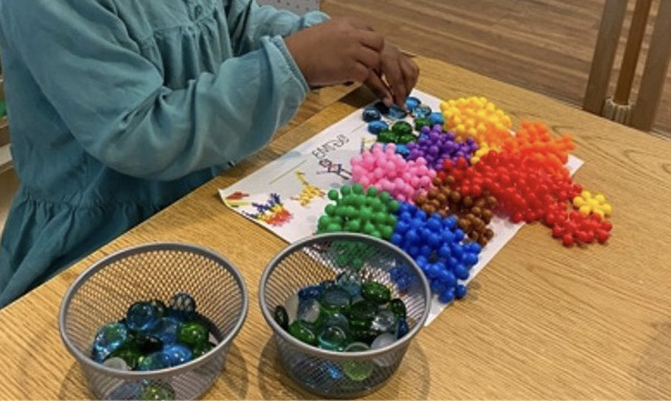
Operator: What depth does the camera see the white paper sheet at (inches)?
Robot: Around 46.9 inches.
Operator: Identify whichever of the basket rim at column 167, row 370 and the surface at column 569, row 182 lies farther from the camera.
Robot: That's the surface at column 569, row 182.
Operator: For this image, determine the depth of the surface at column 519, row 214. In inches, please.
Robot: About 44.9 inches from the camera.
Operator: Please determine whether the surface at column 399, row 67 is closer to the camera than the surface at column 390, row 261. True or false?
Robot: false
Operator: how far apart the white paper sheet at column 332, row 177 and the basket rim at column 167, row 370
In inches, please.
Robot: That's roughly 14.3 inches.
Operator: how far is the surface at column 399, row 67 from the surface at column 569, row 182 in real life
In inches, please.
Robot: roughly 9.2 inches
